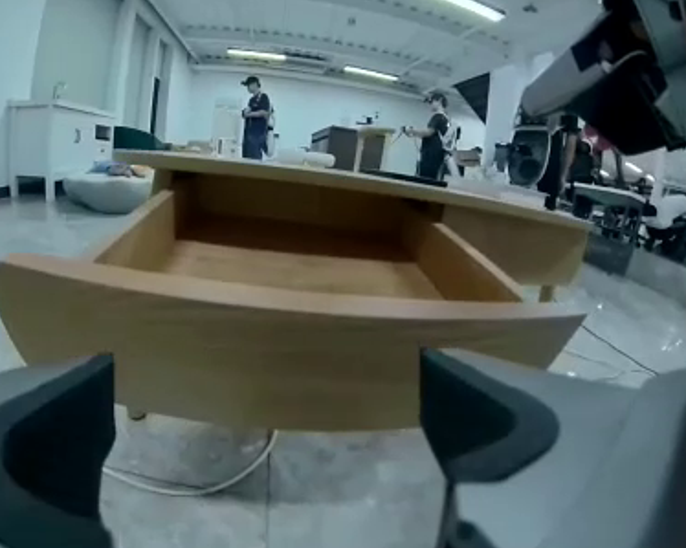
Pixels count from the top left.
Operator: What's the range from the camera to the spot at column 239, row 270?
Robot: Roughly 275 millimetres.
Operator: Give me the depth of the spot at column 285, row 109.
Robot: Roughly 5026 millimetres.
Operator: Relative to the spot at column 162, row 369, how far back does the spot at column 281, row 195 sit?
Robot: Roughly 268 millimetres.
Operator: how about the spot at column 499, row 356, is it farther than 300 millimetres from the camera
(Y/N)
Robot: N.
